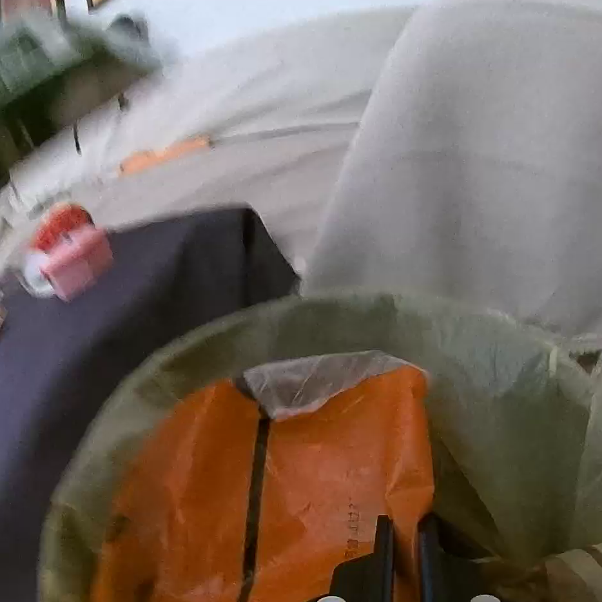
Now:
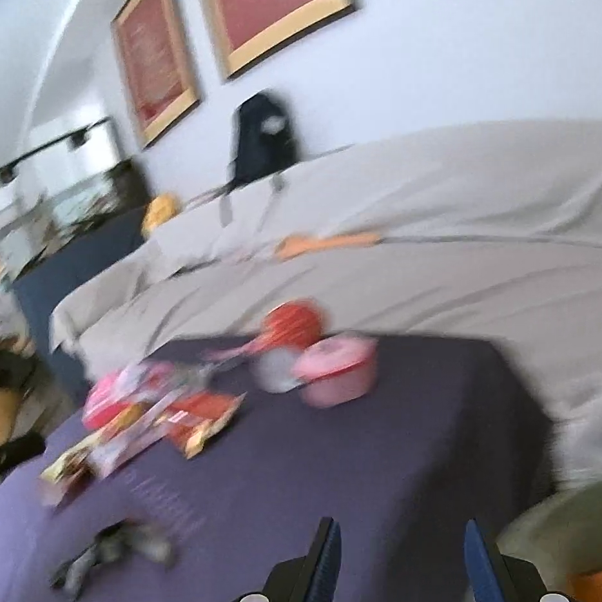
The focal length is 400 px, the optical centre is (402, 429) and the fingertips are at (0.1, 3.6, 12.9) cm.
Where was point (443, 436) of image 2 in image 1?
[123, 302]
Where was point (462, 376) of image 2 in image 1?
[176, 246]
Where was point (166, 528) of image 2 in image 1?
out of view
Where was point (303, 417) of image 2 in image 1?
[47, 315]
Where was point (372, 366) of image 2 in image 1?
[102, 255]
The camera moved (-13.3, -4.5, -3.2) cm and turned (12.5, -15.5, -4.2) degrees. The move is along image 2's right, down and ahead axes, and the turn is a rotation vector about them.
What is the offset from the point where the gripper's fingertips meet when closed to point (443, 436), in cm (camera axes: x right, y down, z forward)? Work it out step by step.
In image 1: (123, 302)
Lens distortion: too large to triangulate
Depth: about 28.0 cm
Right of the camera = (x - centre x) * depth / focal length = (443 - 402) * 28.0 / 400 = 2.9 cm
Down from the camera = (y - centre y) * depth / focal length = (436 - 429) * 28.0 / 400 = 0.5 cm
Offset = (right, down, depth) - fingertips = (2.9, 0.5, 28.0) - (0.1, 3.6, 12.9) = (2.8, -3.1, 15.1) cm
If I closed now, would that point be between the fingertips? no
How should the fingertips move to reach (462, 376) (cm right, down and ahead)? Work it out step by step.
In image 1: (176, 246)
Lens distortion: too large to triangulate
Depth: about 33.4 cm
Right of the camera = (x - centre x) * depth / focal length = (462 - 402) * 33.4 / 400 = 5.0 cm
Down from the camera = (y - centre y) * depth / focal length = (376 - 429) * 33.4 / 400 = -4.4 cm
Offset = (right, down, depth) - fingertips = (5.0, -4.4, 33.4) - (0.1, 3.6, 12.9) = (4.9, -8.0, 20.5) cm
If I closed now, would that point be between the fingertips? no
